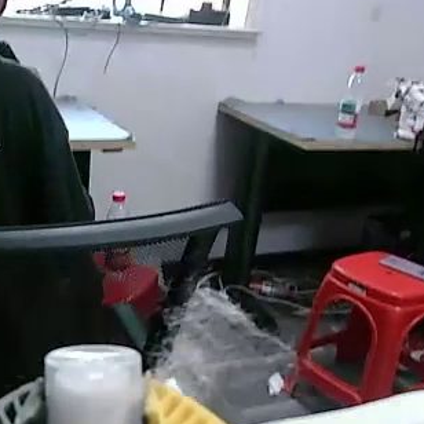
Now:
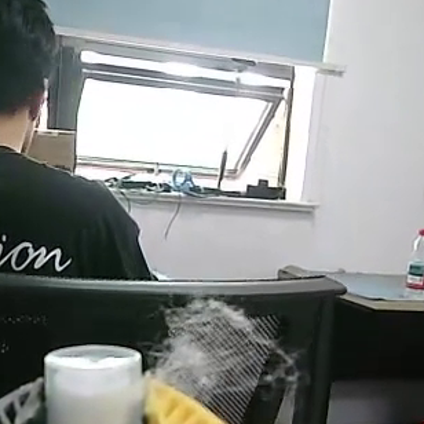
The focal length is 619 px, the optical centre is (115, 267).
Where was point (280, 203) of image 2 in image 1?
[222, 29]
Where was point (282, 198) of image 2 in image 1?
[225, 24]
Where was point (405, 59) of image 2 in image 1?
out of view
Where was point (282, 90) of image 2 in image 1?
out of view
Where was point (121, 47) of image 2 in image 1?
out of view
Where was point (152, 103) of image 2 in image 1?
out of view
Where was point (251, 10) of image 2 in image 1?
out of view
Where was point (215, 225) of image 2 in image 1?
[156, 57]
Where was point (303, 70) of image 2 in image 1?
out of view
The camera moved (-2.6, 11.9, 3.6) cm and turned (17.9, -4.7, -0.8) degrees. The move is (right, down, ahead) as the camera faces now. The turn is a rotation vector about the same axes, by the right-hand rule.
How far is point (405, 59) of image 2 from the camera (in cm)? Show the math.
In image 1: out of view, so can't triangulate
Estimated depth ≈ 221.1 cm
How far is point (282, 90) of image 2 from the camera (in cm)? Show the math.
In image 1: out of view, so can't triangulate
Estimated depth ≈ 224.5 cm
